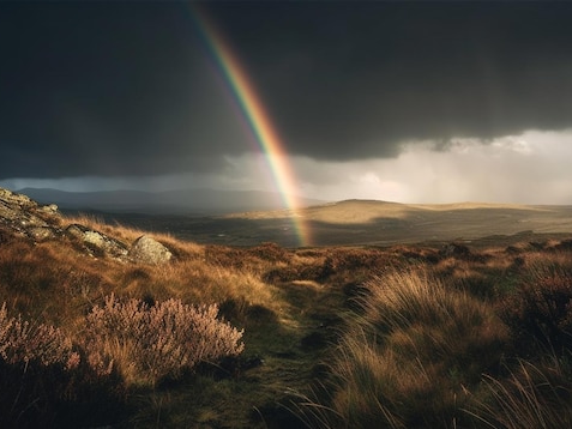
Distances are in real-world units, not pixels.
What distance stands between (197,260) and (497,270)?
425 inches

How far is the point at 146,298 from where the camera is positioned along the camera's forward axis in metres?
7.68

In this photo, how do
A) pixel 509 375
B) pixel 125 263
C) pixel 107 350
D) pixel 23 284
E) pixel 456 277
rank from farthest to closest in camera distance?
pixel 125 263
pixel 456 277
pixel 23 284
pixel 107 350
pixel 509 375

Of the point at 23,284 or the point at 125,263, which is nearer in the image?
the point at 23,284

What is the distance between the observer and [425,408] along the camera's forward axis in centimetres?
304

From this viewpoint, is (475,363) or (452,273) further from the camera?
(452,273)

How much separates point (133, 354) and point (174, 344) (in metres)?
0.53

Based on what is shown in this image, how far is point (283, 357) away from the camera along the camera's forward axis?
6.11 metres

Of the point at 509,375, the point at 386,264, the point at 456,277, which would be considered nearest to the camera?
the point at 509,375

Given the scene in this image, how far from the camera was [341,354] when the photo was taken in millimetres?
5178

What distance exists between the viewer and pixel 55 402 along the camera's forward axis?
3572 mm

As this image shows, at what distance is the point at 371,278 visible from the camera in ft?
38.2

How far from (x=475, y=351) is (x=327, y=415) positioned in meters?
2.05

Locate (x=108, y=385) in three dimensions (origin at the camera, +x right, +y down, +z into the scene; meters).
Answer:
(-1.90, 1.86, 4.10)

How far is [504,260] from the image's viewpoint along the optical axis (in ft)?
48.1

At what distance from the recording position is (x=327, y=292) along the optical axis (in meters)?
11.7

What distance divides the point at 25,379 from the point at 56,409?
1.41 ft

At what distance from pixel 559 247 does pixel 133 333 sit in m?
23.4

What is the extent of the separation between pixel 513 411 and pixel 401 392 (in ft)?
3.49

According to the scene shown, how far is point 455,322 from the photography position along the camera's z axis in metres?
5.08

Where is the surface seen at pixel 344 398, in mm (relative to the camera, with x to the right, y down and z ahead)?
(570, 1760, 3399)

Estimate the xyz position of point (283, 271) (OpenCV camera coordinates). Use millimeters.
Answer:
(-45, 2315, 14606)

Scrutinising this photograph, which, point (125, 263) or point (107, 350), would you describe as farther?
point (125, 263)
